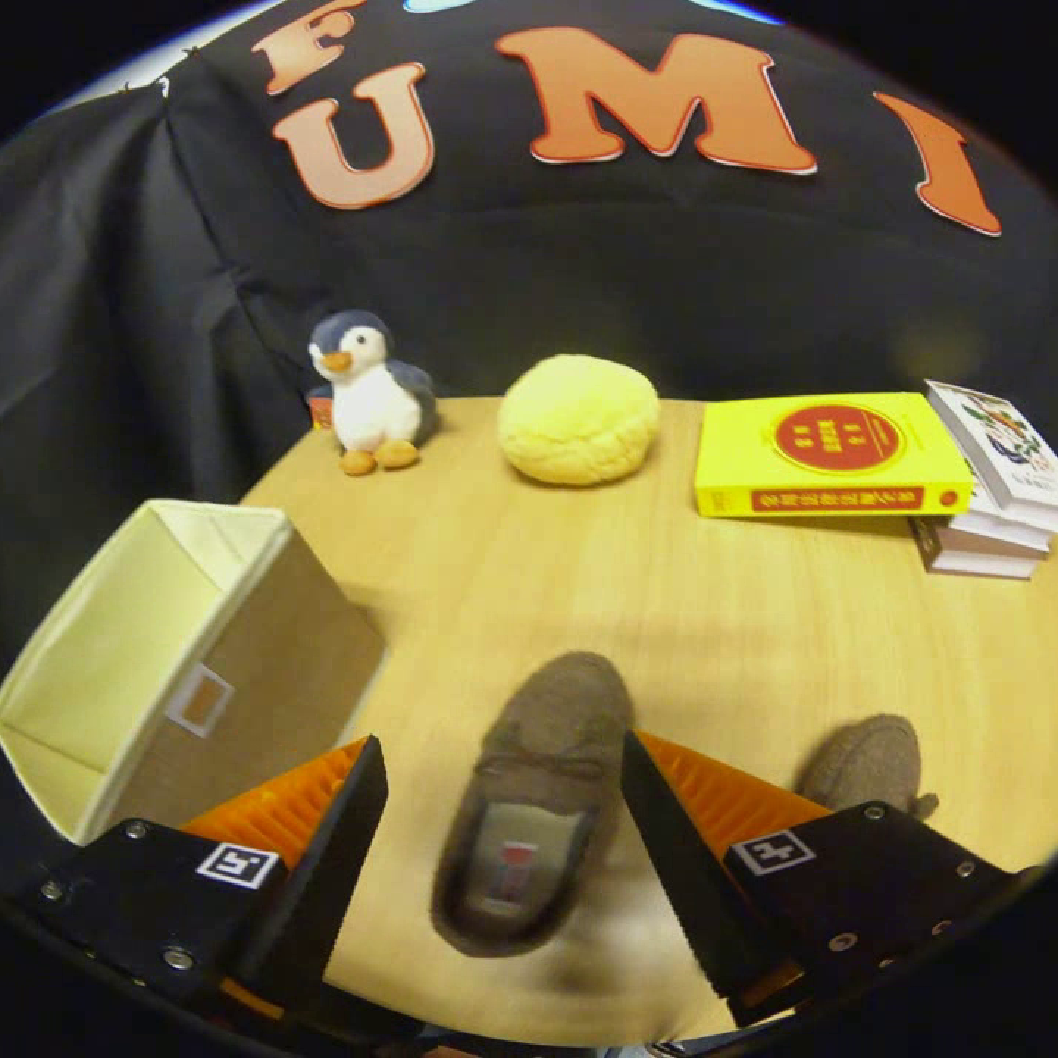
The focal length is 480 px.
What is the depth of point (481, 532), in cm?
48.6
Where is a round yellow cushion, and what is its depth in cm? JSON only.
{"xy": [579, 419], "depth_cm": 44.0}
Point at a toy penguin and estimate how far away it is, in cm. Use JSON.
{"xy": [371, 391], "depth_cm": 55.3}
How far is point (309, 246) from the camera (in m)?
0.715
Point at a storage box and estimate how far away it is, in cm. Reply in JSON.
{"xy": [178, 670], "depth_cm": 19.7}
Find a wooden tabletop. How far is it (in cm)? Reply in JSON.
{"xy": [719, 632], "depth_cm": 34.4}
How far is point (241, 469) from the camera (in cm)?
97.1
